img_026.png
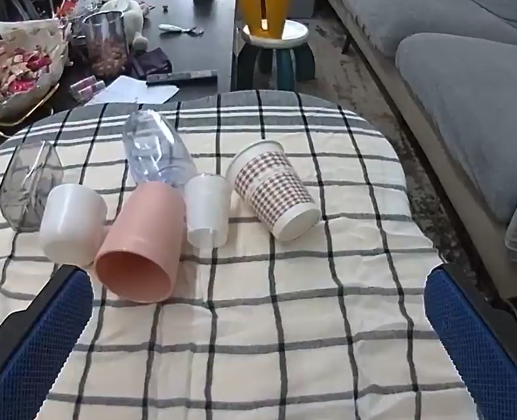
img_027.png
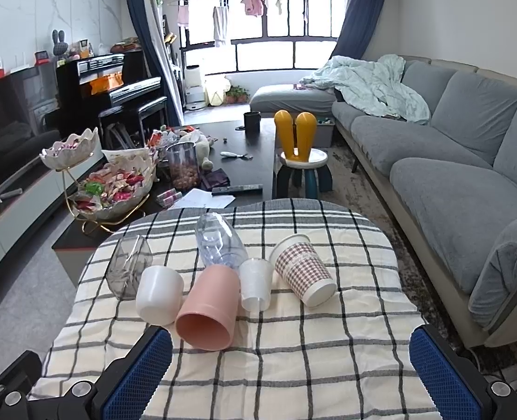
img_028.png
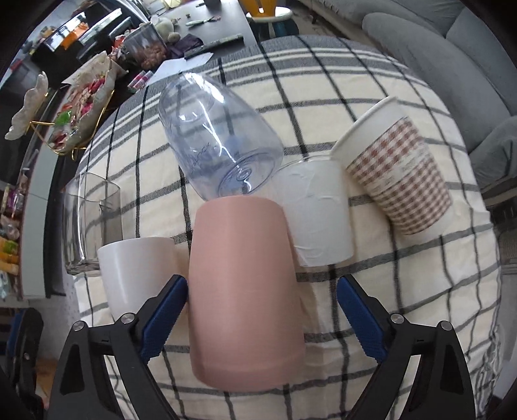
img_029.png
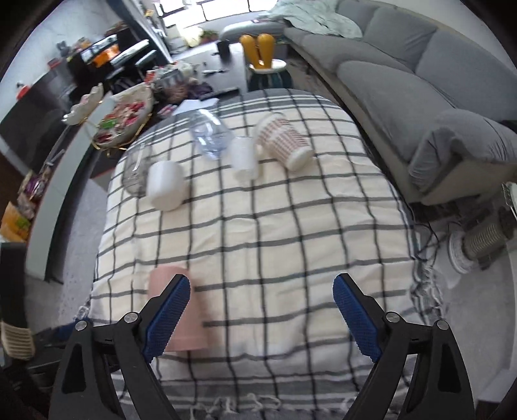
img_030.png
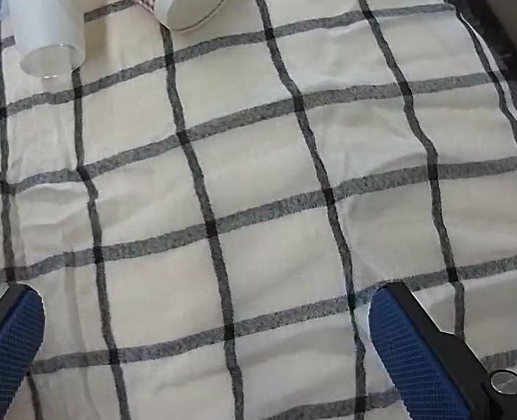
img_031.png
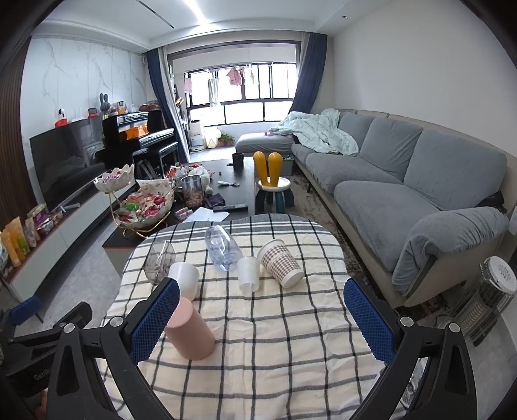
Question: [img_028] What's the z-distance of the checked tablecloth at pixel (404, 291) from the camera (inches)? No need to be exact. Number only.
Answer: 5

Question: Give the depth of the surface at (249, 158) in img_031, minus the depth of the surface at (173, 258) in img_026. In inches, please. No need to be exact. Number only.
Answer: 53

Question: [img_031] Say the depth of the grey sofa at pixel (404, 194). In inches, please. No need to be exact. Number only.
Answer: 38

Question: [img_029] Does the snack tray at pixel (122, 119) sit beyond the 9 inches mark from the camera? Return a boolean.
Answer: True

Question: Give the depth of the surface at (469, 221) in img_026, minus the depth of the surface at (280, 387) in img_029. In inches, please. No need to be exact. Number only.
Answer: 25

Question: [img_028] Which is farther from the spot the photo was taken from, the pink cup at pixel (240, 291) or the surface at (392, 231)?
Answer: surface at (392, 231)

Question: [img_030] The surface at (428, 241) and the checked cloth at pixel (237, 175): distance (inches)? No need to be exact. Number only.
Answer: 4

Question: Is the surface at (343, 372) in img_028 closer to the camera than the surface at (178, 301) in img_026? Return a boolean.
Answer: True

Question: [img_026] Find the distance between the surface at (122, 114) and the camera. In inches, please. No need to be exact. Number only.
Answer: 23

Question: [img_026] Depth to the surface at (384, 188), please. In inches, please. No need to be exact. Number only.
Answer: 18

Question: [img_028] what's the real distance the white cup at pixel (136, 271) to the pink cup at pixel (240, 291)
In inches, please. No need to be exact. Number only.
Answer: 3

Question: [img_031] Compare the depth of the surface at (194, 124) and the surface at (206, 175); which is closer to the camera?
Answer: surface at (206, 175)

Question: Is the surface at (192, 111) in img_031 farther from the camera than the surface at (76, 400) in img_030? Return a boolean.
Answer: True

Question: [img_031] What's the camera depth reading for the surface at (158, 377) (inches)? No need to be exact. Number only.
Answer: 9

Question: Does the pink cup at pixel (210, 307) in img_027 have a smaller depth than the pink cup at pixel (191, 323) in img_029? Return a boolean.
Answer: False

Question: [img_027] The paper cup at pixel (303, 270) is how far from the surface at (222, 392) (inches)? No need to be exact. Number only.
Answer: 8

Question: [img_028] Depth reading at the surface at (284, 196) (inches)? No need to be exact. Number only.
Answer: 5

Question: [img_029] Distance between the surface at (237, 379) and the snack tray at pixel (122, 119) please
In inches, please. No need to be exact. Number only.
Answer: 33

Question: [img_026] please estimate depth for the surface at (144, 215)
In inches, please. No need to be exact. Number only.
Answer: 14

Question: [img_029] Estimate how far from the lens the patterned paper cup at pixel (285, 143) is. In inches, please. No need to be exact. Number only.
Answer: 11

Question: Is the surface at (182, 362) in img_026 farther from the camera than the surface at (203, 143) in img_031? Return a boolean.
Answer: False

